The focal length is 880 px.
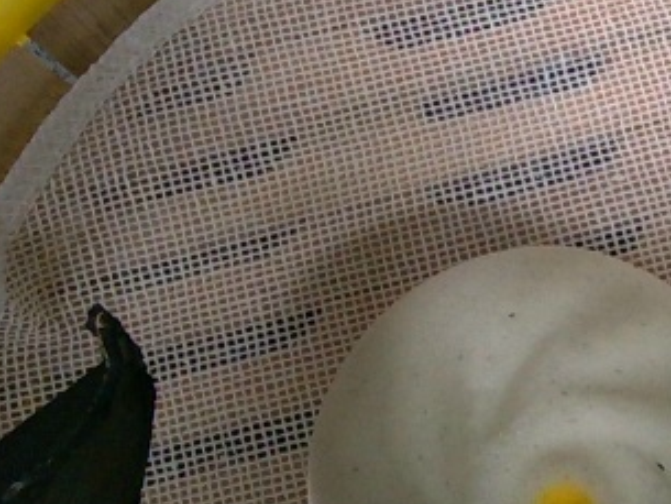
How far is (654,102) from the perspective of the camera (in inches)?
4.93

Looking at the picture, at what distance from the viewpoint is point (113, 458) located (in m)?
0.091

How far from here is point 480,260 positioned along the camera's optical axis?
102mm

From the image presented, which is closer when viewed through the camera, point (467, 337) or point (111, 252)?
point (467, 337)

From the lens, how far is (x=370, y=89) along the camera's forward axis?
0.129 meters

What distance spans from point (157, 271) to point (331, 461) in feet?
0.138

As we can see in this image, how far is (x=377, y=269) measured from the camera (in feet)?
0.412

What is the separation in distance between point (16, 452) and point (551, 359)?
5.2 centimetres

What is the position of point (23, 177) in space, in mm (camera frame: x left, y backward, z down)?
(40, -116, -10)

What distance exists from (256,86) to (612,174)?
0.174 feet

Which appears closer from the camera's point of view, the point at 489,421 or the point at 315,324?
the point at 489,421

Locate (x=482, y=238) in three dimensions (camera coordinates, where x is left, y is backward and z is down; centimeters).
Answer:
(-2.1, -12.5, -0.2)

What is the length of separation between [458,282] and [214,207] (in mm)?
42

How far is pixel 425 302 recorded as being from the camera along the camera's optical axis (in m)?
0.100

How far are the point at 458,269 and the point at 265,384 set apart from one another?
35 mm

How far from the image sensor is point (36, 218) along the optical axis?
0.119 meters

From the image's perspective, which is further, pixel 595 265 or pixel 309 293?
pixel 309 293

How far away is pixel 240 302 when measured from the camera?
12.5 centimetres

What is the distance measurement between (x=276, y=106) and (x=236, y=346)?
34 millimetres

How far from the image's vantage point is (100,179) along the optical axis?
122 millimetres

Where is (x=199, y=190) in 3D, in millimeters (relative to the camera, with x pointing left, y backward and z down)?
(19, -127, -9)
